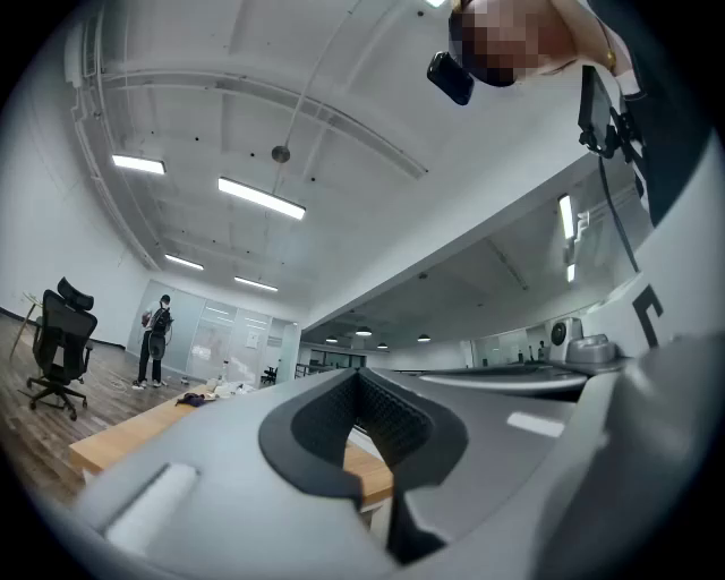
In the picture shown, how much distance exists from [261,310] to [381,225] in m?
4.77

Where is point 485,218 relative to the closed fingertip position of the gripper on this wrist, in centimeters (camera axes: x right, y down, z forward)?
(106.7, -62.4, 108.9)

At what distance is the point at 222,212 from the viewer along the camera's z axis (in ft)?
10.00

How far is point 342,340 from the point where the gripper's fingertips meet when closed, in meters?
7.22

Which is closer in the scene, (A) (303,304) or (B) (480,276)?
(B) (480,276)

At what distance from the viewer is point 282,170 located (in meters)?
2.30

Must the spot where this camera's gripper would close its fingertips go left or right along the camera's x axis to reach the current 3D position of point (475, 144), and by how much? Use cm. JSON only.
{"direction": "right", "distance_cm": 127.2}

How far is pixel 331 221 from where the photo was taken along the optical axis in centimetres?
332.2

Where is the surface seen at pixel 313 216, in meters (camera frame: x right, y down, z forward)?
(-0.914, -1.374, 3.234)

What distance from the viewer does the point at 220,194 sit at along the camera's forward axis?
261.3 centimetres

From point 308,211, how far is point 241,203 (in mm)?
1434

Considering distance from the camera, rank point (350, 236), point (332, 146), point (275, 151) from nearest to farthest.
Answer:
1. point (275, 151)
2. point (332, 146)
3. point (350, 236)

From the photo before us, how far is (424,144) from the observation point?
1.71 metres

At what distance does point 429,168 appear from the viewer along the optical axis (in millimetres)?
1974

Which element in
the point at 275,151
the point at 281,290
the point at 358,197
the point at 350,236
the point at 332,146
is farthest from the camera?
the point at 281,290

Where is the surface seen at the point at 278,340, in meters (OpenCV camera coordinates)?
(-2.868, 1.972, 5.588)

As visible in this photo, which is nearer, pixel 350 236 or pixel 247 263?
pixel 350 236

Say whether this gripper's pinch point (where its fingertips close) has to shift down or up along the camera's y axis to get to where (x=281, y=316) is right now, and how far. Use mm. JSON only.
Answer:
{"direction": "down", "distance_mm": 1040}

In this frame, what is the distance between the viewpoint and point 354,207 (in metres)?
2.97

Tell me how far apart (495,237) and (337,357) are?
662.8cm

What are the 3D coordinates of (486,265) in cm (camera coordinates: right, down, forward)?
(313.0, -47.9, 360.0)

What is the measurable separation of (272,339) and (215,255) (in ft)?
11.33

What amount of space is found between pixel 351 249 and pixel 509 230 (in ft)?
10.87

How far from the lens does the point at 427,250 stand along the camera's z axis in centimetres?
173.4

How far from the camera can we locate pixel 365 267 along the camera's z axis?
2862mm

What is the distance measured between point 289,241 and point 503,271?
5530 millimetres

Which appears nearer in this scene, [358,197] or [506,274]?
[358,197]
